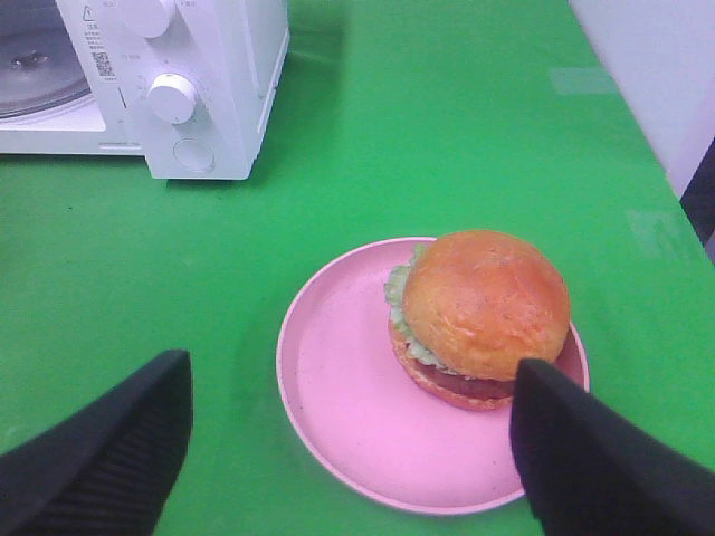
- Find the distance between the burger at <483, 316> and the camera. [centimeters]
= 31.7
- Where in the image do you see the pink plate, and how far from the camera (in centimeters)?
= <335, 380>, 38.5 centimeters
